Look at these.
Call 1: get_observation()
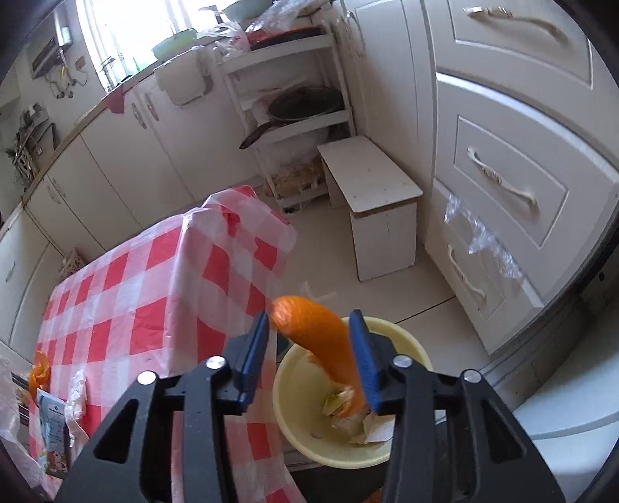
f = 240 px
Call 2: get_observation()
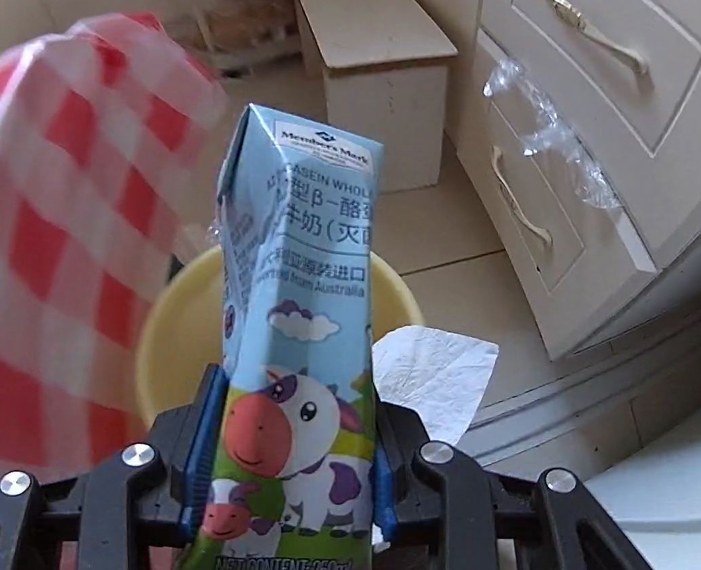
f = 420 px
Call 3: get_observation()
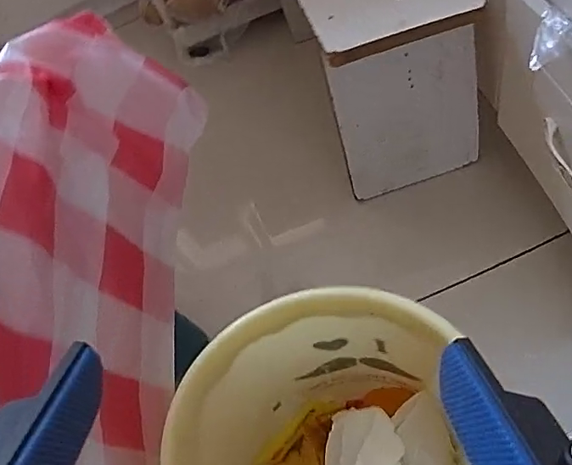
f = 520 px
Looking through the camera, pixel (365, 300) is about 33.8 cm away.
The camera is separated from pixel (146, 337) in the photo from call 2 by 29.1 cm.
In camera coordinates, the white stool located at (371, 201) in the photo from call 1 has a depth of 48.1 cm.
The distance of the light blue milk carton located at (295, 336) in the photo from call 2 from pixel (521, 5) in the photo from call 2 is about 40.1 cm.
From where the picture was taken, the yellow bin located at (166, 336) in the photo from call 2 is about 31.2 cm away.
